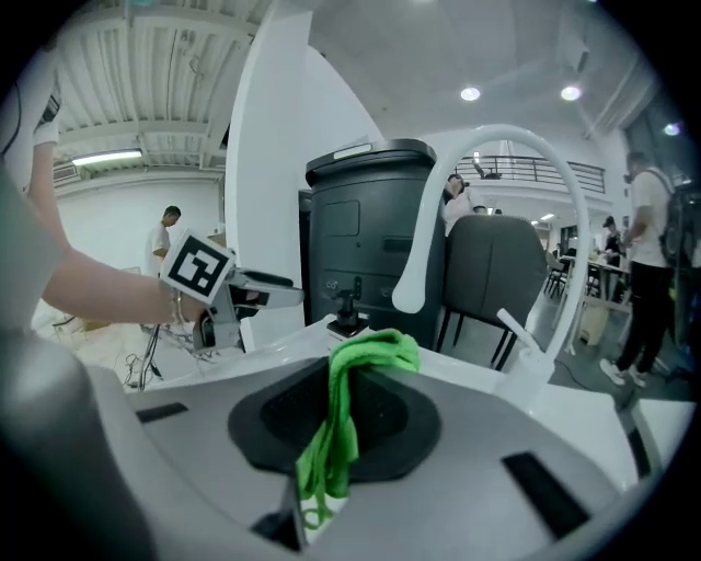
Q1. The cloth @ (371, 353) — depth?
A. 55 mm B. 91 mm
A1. B

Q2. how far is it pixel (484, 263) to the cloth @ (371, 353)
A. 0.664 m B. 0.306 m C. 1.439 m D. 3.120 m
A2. A

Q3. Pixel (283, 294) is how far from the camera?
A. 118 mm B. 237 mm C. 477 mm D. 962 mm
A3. B

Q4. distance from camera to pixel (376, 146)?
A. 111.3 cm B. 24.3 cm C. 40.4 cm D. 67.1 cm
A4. C

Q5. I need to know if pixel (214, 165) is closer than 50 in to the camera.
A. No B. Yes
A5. A

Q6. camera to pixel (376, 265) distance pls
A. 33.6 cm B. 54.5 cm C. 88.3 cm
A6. B

